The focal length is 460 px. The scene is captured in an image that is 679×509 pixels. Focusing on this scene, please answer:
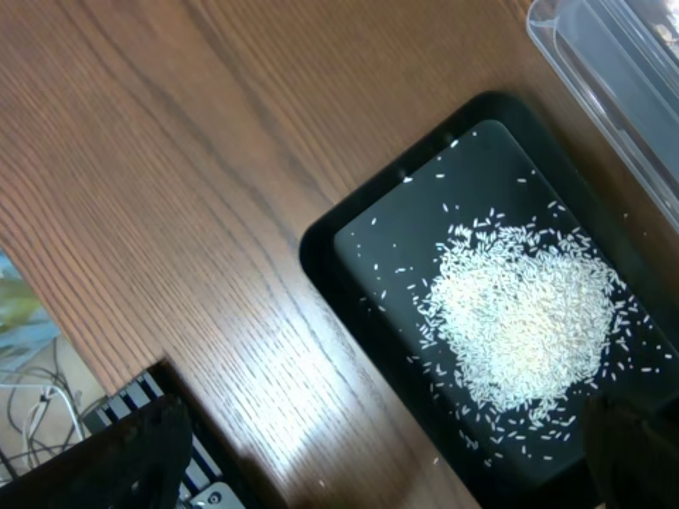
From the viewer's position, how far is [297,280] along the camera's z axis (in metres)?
0.37

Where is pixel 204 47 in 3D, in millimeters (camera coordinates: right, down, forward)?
(-108, -167, 379)

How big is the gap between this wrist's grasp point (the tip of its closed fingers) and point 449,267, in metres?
0.26

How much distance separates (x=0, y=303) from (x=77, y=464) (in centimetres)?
89.2

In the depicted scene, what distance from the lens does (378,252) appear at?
35.5 cm

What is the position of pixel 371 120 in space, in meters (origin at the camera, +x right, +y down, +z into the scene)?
(0.025, -0.103, 0.353)

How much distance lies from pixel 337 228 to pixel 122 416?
0.910ft

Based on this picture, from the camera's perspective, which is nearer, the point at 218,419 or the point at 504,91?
the point at 504,91

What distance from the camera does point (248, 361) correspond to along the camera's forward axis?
0.39m

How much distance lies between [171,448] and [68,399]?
56.51 inches

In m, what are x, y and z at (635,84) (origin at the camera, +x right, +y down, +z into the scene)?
(0.211, -0.122, 0.307)

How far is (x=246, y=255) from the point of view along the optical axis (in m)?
0.38

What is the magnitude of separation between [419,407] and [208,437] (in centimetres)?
17.9

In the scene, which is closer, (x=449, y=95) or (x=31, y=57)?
(x=449, y=95)

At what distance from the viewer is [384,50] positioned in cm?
34.8

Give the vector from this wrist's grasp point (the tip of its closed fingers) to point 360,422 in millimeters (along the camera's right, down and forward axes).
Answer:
(9, 101, 274)

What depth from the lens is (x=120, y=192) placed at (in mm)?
403

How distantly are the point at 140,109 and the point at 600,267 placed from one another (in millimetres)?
385

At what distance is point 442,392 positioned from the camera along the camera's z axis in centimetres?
35.0

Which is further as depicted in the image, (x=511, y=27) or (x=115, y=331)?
(x=115, y=331)

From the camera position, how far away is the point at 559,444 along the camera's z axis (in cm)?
33.2

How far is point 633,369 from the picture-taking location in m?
0.32

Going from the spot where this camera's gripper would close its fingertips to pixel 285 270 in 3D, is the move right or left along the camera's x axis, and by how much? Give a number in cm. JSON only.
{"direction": "left", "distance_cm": 5.1}

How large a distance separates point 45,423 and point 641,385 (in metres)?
1.49

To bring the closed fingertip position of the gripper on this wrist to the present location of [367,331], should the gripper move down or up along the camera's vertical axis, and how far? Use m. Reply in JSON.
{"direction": "down", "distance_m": 0.026}
